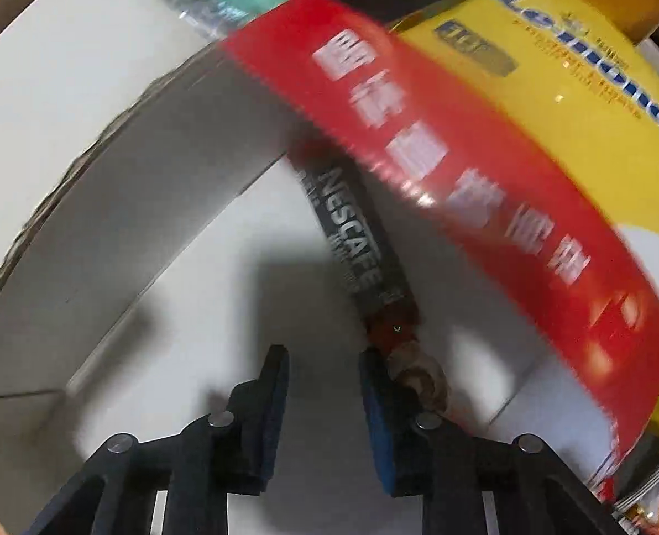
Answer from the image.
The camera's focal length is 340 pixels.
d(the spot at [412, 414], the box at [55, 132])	0.267 m
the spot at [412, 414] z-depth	0.078 m
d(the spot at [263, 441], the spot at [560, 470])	0.069 m
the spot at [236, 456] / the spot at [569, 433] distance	0.150 m
